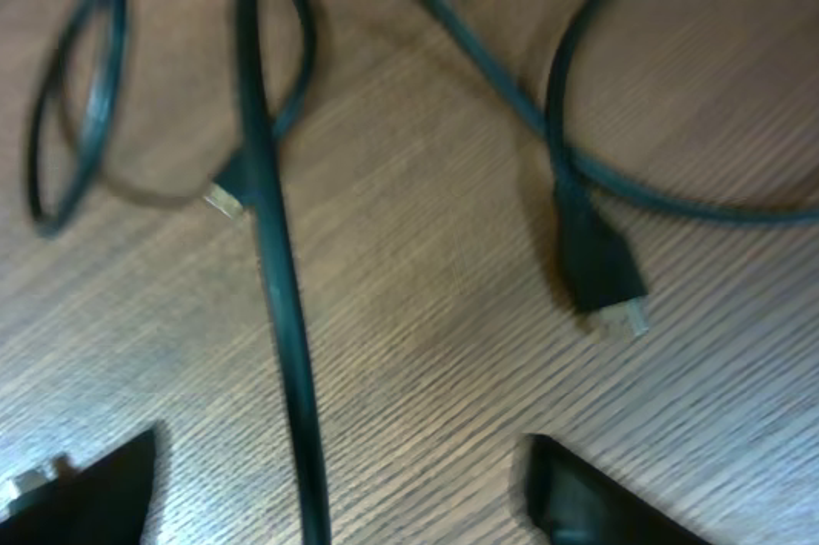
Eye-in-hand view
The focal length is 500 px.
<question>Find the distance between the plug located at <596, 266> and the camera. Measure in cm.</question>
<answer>About 15.3 cm</answer>
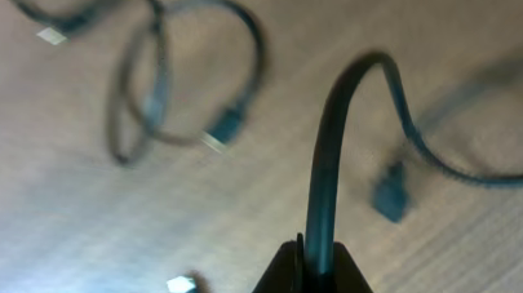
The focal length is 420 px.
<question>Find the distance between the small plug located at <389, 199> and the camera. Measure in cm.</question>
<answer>About 24.4 cm</answer>
